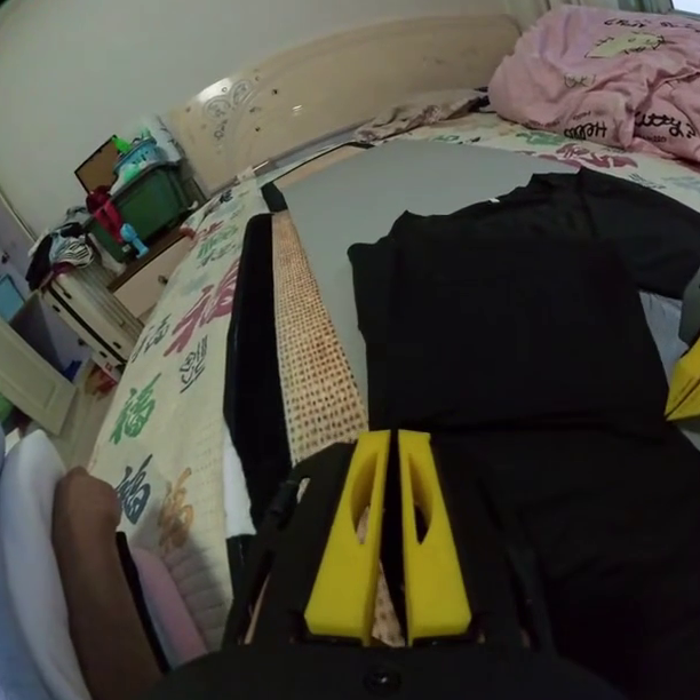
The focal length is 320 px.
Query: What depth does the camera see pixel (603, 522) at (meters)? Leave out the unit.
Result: 0.143
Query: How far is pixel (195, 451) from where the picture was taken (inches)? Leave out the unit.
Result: 14.2
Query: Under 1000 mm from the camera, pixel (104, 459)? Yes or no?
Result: yes
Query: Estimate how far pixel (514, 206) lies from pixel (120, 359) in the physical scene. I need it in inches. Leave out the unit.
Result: 115.9
